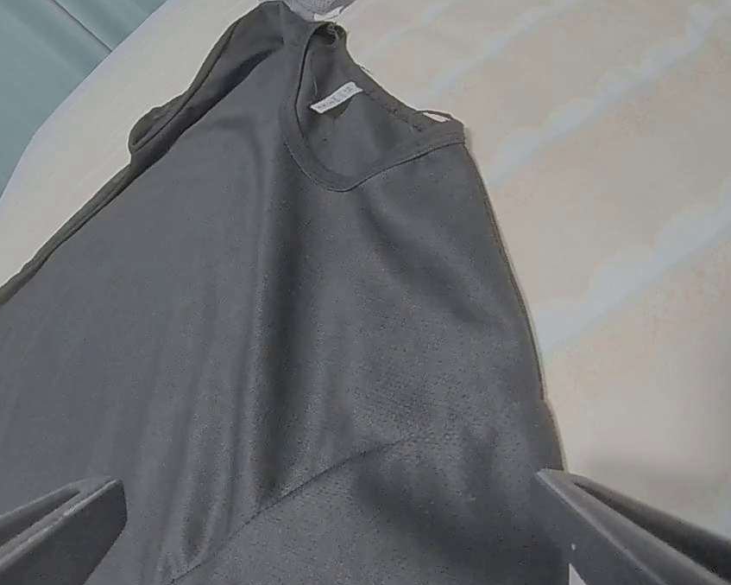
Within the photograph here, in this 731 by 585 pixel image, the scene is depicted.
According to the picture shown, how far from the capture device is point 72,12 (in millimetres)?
1217

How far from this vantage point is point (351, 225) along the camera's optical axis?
0.709 ft

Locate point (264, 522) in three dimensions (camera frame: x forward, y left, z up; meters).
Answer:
(0.156, 0.036, -0.087)

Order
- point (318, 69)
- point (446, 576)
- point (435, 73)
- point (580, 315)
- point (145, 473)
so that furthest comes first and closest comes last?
point (318, 69), point (435, 73), point (145, 473), point (580, 315), point (446, 576)

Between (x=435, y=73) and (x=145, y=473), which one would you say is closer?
(x=145, y=473)

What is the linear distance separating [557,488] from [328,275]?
0.143m

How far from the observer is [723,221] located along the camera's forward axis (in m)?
0.130

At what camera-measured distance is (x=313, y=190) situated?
0.242m

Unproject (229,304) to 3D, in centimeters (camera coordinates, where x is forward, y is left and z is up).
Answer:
(23.3, 7.3, -0.7)

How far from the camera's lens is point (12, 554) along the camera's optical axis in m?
0.052

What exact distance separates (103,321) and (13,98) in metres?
1.826

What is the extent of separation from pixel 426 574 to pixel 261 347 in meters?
0.114

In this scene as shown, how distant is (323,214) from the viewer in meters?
0.230

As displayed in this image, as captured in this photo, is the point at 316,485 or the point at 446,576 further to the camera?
the point at 316,485

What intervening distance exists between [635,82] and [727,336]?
0.387ft

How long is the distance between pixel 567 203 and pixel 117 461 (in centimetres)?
25.6

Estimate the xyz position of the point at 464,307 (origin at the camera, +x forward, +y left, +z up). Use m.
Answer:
(0.165, -0.037, -0.006)

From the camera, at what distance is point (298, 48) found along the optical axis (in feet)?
1.004

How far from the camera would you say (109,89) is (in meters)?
0.766

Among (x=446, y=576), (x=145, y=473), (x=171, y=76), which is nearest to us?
(x=446, y=576)

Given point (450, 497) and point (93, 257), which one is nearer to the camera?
point (450, 497)

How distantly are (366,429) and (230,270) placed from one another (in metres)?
0.133

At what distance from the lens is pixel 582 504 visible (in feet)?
0.263
